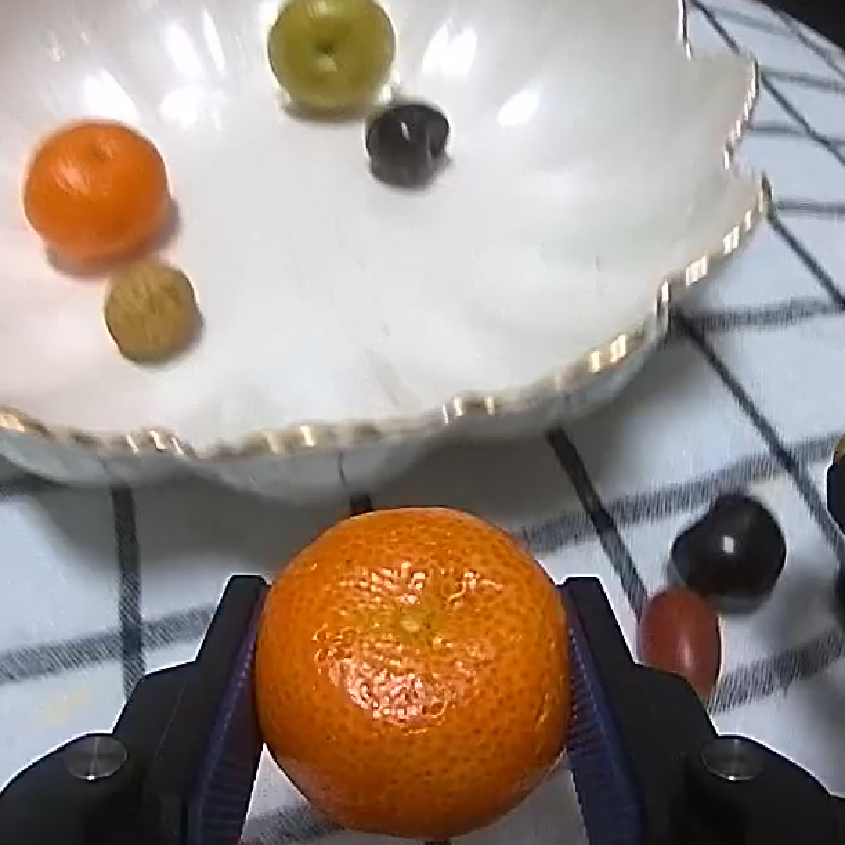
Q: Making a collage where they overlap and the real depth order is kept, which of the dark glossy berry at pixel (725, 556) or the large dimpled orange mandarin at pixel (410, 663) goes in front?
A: The large dimpled orange mandarin
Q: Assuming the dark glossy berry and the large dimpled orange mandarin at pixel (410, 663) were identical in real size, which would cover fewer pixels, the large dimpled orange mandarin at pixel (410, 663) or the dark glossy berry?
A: The dark glossy berry
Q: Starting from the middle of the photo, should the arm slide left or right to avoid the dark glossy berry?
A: Left
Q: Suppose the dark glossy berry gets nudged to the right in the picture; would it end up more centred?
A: No
